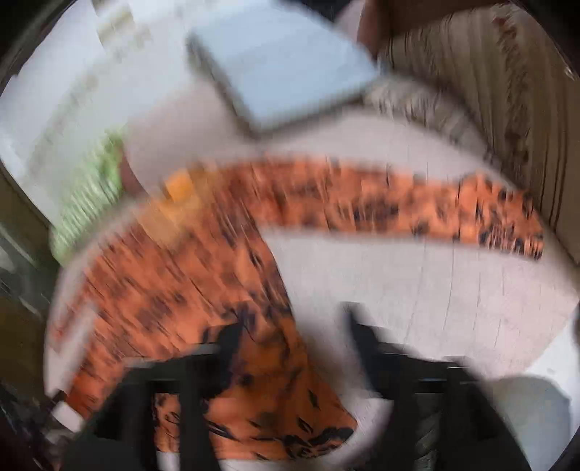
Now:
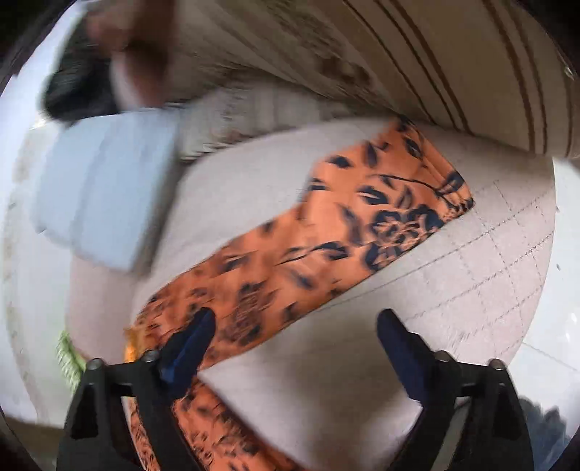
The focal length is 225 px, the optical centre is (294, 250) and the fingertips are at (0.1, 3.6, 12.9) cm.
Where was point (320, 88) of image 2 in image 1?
[495, 142]
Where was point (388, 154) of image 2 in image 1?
[510, 202]
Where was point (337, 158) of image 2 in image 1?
[488, 180]
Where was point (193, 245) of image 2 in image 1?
[342, 150]
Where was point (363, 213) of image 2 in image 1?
[487, 214]
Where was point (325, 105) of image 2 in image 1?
[490, 153]
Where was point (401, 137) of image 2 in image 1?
[522, 201]
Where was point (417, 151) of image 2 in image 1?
[526, 213]
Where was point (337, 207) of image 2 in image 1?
[476, 201]
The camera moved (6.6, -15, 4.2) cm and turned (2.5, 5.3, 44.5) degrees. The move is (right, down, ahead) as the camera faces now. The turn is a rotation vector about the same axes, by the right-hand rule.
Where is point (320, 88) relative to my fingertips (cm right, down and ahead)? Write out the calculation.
Same point in image 1: (495, 142)
Lens distortion: too large to triangulate
Estimated depth ≈ 21.5 cm
Right of the camera ≈ 3.1 cm
Down from the camera ≈ -19.2 cm
From the fingertips = (right, down, depth) − fingertips = (3.1, -19.2, 21.5) − (0.1, 3.6, 12.9) = (3.0, -22.8, 8.6) cm
Would the fingertips close on that exact spot? no
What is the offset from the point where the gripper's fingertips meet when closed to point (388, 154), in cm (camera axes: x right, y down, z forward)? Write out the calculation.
Same point in image 1: (510, 202)
Lens distortion: too large to triangulate
Estimated depth ≈ 17.2 cm
Right of the camera ≈ 8.2 cm
Down from the camera ≈ -8.4 cm
From the fingertips = (right, down, depth) − fingertips = (8.2, -8.4, 17.2) − (0.1, 3.6, 12.9) = (8.1, -12.0, 4.3) cm
Would the fingertips close on that exact spot? no
